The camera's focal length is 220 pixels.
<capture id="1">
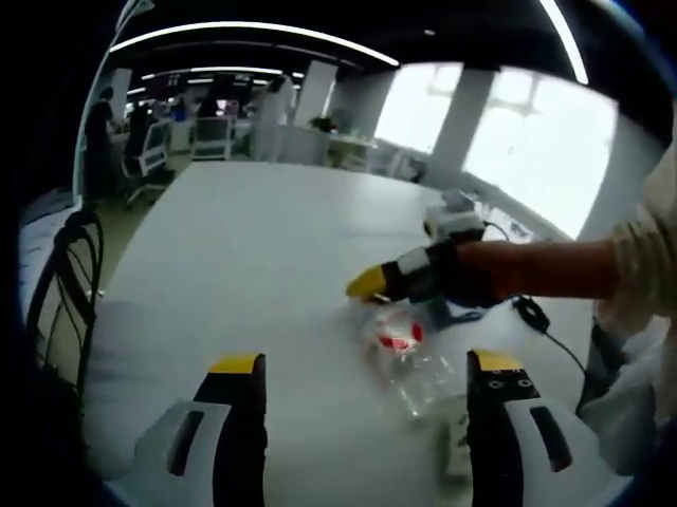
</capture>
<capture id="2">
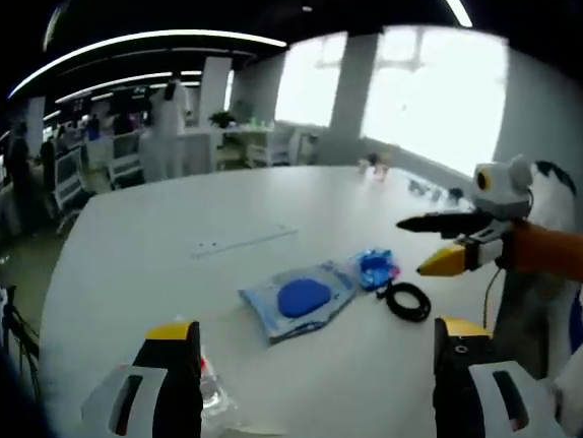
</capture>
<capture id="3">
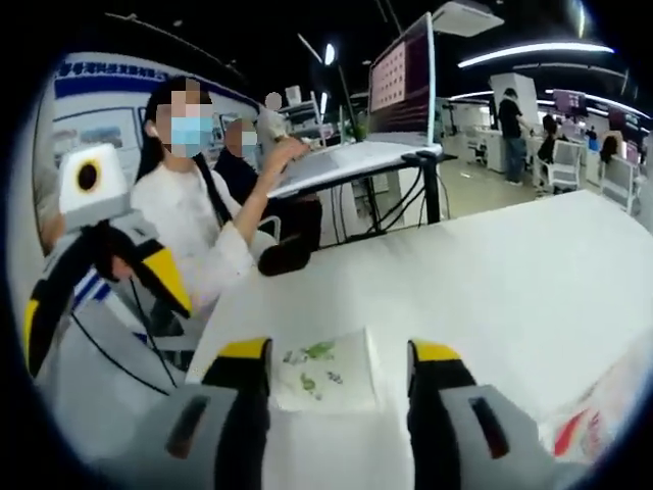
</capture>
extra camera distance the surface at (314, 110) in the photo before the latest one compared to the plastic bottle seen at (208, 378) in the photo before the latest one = 122 inches
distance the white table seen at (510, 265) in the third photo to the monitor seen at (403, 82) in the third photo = 14 inches
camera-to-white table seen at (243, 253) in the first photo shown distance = 13 inches
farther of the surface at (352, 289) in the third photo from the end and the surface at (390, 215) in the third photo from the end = the surface at (390, 215) in the third photo from the end
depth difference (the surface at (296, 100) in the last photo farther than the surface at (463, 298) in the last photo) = 132 inches
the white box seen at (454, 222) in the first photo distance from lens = 10 inches
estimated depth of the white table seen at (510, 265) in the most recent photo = 9 inches
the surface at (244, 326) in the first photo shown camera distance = 9 inches
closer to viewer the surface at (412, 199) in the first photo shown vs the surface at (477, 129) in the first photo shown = the surface at (412, 199) in the first photo shown
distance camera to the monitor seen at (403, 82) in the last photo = 11 inches
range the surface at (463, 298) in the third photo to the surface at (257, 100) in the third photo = 224 inches
